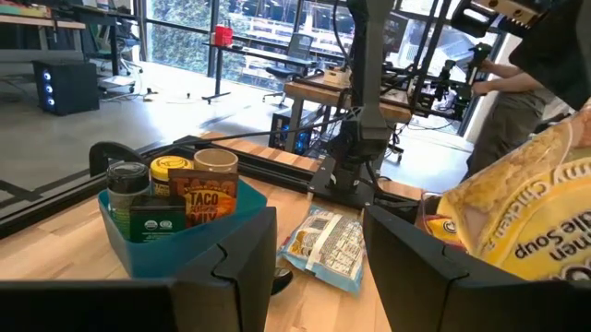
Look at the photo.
forward gripper travel left to the packet at 323,248: 23.5 centimetres
shift to point the fingers at the teal tray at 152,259: left 16.5 centimetres, then down 14.4 centimetres
TCP to the teal tray along tool axis: 16.8 centimetres
